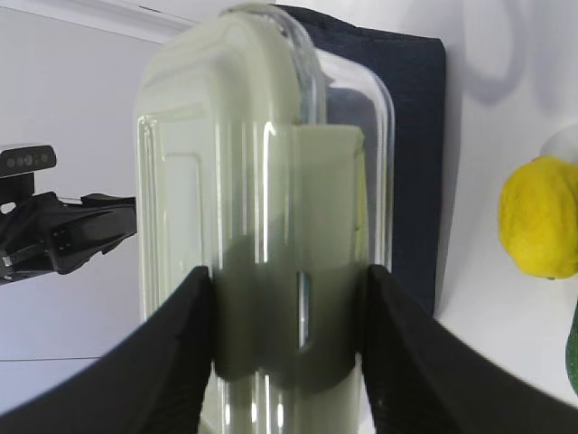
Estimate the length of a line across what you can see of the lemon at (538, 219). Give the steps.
Physical size ≈ 6.6 cm
Opposite edges: (538, 157), (538, 276)
Size in pixels = 276 - 157 = 119 px
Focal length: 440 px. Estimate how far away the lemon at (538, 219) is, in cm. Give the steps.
Distance from the camera = focal length * physical size / size in pixels = 440 * 6.6 / 119 = 24.4 cm
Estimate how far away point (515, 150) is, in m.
0.303
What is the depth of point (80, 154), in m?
0.992
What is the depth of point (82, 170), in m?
1.001
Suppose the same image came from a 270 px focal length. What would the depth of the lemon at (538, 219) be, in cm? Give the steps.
Distance from the camera = focal length * physical size / size in pixels = 270 * 6.6 / 119 = 15.0 cm
